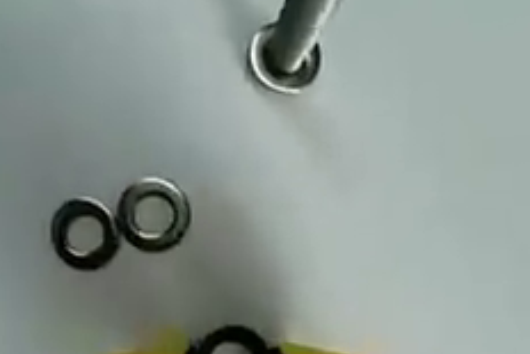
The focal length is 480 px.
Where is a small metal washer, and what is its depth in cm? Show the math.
Position in the image: (154, 188)
Edge pixels: (121, 230), (187, 198)
Size in pixels = sqrt((187 - 121)**2 + (230 - 198)**2) = 73 px
Real size ~ 2.0 cm
Depth = focal length * real size / size in pixels = 480 * 2.0 / 73 = 13.2 cm
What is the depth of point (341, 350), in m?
0.127
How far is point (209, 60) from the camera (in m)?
0.137
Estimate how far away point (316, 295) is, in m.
0.128
